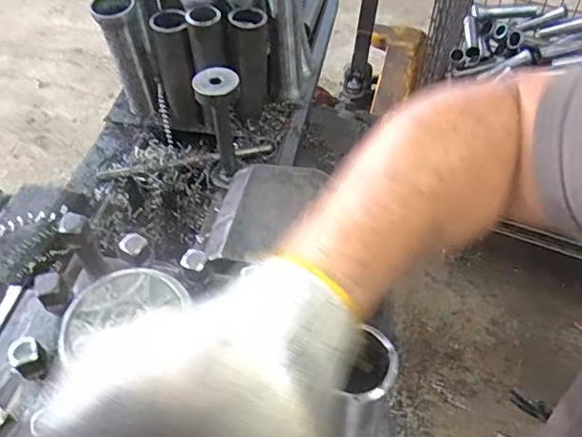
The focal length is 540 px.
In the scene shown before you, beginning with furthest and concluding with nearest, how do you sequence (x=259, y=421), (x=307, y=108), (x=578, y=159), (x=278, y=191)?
(x=307, y=108), (x=278, y=191), (x=578, y=159), (x=259, y=421)

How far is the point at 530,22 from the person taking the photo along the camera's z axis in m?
1.788

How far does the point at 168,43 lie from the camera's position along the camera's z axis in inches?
28.65

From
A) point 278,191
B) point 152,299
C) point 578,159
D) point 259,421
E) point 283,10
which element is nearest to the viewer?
point 259,421

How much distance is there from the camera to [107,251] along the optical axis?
68.0 cm

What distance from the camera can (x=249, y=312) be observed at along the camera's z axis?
0.200m

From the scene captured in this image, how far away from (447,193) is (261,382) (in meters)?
0.147

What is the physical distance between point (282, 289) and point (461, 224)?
0.125m

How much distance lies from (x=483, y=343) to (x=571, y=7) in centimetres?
115.7

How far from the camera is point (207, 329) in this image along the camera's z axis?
0.193 metres

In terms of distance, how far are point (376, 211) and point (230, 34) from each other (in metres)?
0.551

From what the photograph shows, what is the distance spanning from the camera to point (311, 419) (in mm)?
183

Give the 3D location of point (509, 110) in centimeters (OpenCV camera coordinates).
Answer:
(12.8, -6.3, 30.9)

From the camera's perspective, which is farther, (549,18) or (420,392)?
(549,18)

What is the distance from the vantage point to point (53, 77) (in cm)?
229.8

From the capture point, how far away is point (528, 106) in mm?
309

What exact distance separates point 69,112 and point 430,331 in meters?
1.607

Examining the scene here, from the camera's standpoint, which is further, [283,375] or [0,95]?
[0,95]

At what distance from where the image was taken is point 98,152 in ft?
2.648

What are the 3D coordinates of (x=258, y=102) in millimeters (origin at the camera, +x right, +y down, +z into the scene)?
(-48, -170, 789)

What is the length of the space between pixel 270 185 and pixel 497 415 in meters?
1.108

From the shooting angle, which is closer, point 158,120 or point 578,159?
point 578,159

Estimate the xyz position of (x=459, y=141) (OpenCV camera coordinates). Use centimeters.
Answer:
(9.1, -4.2, 28.8)
